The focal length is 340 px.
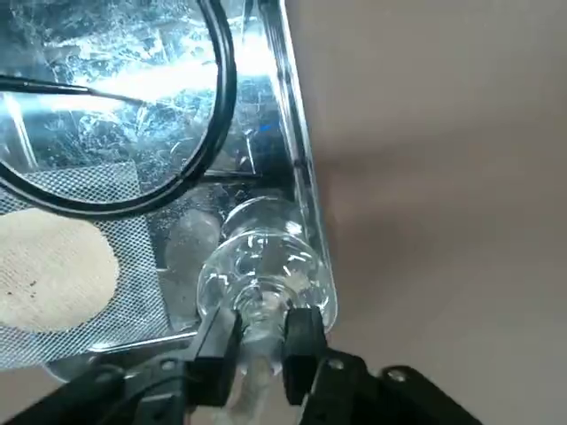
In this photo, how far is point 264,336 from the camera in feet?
0.41

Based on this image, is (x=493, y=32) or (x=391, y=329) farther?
(x=391, y=329)

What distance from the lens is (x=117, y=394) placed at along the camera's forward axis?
0.293 feet

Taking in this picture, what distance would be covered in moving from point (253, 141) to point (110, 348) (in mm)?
178

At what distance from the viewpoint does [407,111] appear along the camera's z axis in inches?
8.40

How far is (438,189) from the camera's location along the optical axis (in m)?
0.23

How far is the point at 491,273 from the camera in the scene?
0.808 feet

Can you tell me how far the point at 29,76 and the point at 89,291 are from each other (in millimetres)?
136

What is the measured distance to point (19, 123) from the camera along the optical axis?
206 millimetres

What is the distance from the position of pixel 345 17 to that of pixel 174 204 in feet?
0.51

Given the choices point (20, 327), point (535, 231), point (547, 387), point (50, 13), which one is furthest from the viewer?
point (547, 387)

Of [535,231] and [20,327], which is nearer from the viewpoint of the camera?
[20,327]

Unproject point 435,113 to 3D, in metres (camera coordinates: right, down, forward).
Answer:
(0.094, -0.064, 0.214)

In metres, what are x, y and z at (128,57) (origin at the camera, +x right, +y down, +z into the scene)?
(-0.092, -0.092, 0.198)

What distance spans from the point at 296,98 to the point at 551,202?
0.619 ft

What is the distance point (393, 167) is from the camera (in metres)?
0.22

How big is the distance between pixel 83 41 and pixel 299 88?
0.13 metres

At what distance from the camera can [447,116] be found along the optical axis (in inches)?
8.47

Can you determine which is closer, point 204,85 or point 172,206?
point 204,85

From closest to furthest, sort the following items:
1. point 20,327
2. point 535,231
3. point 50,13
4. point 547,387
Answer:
point 50,13, point 20,327, point 535,231, point 547,387

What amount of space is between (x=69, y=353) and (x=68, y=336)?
0.01 meters

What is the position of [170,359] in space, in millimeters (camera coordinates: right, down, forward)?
(-35, 43, 103)

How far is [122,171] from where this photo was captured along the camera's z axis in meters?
0.21
